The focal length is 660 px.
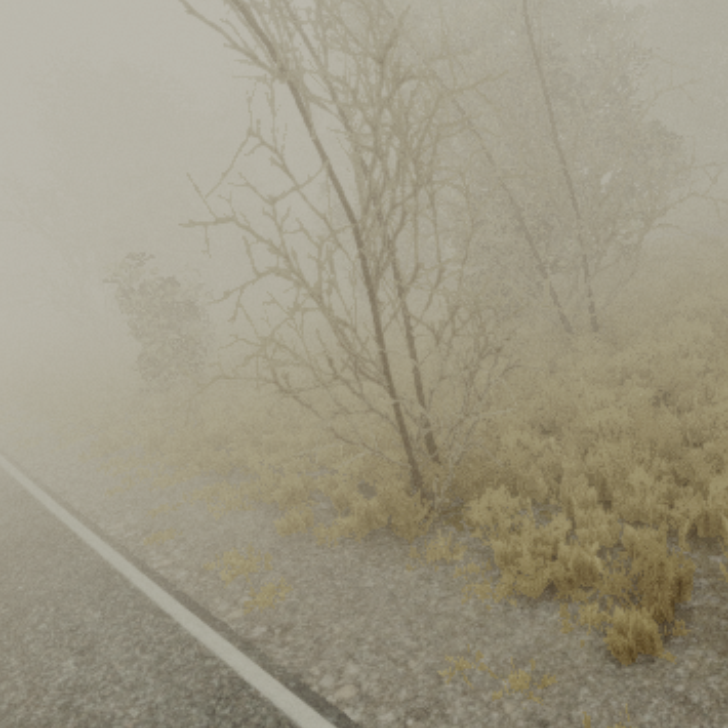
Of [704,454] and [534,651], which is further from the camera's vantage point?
[704,454]

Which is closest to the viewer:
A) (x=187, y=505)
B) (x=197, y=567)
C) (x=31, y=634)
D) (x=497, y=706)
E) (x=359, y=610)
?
(x=497, y=706)

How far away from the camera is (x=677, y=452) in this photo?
770 centimetres

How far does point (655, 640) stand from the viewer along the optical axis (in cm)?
488

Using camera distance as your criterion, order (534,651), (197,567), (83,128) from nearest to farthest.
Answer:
(534,651)
(197,567)
(83,128)

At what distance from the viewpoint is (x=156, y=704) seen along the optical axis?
19.0 ft

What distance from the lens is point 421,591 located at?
21.7 ft

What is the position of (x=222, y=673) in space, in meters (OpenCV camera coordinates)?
(-1.21, 2.71, 5.99)

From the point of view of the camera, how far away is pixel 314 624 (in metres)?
6.60

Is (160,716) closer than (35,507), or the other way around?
(160,716)

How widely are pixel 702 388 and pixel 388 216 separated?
18.5 ft

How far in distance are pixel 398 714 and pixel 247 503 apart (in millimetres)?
5236

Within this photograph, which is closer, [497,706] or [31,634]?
[497,706]

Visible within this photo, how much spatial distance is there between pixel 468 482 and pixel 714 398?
3841 mm

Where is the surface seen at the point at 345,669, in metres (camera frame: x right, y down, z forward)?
(-0.13, 2.64, 5.80)

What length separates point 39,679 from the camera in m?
6.58

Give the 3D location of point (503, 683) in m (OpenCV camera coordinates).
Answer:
(1.12, 2.51, 5.14)

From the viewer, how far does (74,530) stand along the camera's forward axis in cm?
1025

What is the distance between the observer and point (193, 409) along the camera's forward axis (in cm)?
1639

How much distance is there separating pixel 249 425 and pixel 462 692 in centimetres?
801

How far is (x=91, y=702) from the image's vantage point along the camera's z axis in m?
6.04

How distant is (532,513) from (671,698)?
2586 millimetres
